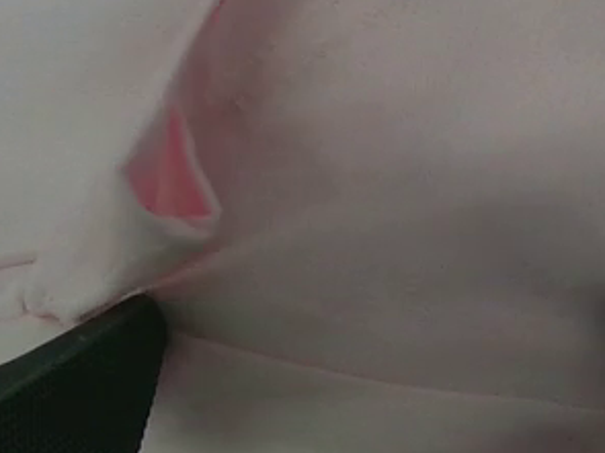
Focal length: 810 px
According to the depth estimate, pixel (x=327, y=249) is 0.148 m from the camera.
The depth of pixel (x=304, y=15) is 0.140 m.
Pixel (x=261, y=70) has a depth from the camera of 0.144 m.
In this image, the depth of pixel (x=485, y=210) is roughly 0.142 m.
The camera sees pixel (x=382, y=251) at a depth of 0.147 m.
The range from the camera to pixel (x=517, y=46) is 0.135 m.
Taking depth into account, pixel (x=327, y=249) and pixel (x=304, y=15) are 0.042 m apart.
